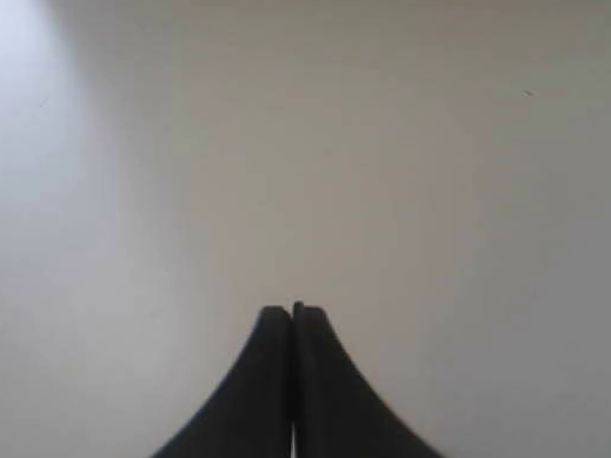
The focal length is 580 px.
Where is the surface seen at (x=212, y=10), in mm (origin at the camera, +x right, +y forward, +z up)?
(-87, 532, 206)

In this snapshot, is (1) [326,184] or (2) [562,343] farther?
(1) [326,184]

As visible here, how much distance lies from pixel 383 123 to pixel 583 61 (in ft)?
0.498

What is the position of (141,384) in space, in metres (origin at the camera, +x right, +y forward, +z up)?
(-0.070, 0.250, -0.066)

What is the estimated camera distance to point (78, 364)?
26.0 centimetres

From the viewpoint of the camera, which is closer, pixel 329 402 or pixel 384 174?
pixel 329 402

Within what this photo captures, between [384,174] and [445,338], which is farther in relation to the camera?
[384,174]

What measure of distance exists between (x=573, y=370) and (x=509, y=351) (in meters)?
0.024

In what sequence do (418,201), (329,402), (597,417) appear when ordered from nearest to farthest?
1. (329,402)
2. (597,417)
3. (418,201)

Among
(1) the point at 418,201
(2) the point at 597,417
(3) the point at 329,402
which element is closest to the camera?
(3) the point at 329,402

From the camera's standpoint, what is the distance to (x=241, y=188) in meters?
0.337

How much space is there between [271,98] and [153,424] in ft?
0.800

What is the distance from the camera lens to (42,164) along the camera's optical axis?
0.371 meters

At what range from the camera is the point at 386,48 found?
44.4 cm

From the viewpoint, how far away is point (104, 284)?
11.50 inches

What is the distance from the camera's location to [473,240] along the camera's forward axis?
0.294 m

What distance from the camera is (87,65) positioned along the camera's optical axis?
1.539 ft

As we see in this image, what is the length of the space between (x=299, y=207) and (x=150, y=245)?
84mm

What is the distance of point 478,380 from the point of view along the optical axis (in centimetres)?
24.0

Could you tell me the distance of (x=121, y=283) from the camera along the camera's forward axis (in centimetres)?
29.2

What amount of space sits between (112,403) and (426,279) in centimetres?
15.0

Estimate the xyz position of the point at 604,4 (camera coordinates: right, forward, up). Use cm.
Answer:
(23.3, 45.7, 17.6)

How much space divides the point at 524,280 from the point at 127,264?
0.195 metres
